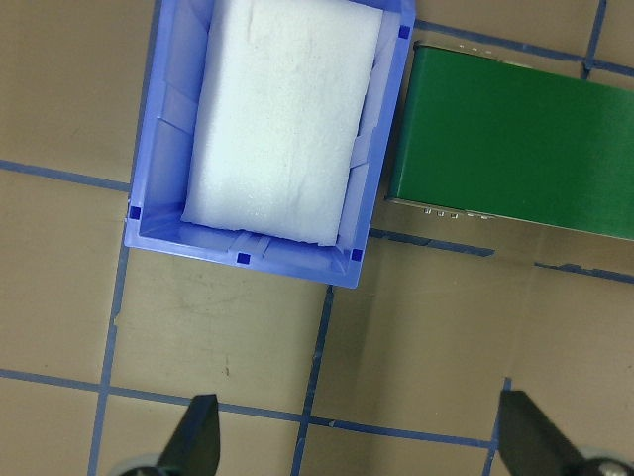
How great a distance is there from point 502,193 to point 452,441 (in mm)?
318

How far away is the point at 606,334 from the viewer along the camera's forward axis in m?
0.571

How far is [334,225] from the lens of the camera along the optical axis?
50.0cm

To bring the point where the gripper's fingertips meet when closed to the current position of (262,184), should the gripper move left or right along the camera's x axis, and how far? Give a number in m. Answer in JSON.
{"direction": "left", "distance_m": 0.074}

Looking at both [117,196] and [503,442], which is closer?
[503,442]

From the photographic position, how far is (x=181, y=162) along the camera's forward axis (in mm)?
464

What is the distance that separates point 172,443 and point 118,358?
0.472 metres

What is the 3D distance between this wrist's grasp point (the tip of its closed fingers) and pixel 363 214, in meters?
0.249

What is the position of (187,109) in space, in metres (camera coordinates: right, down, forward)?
(-0.128, -0.127, 0.447)

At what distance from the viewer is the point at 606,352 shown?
1.881 ft

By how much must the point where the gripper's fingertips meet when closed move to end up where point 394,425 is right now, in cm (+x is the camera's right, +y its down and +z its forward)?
(8.0, 17.2, 40.6)

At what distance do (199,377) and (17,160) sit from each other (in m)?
0.317

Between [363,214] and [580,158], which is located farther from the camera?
[580,158]

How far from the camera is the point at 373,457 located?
22.46 inches

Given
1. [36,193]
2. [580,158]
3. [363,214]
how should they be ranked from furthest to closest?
[36,193] > [580,158] > [363,214]

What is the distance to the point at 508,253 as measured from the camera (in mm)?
549

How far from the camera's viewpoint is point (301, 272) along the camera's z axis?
0.392 meters

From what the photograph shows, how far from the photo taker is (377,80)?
1.430 ft

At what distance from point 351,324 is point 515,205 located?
8.89 inches

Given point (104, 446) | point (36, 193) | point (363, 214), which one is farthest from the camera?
point (104, 446)

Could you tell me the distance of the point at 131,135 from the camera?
1.663ft

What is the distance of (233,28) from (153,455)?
0.495m

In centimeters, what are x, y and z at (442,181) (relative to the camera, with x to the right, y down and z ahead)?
(12.3, -5.8, 46.0)

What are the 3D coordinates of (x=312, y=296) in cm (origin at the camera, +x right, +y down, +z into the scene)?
(-0.8, 6.6, 54.0)

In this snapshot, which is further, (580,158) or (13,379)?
(13,379)

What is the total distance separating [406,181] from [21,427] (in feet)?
1.727

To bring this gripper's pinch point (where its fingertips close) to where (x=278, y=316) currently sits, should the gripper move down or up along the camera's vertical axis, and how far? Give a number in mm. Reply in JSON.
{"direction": "down", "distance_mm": 33}
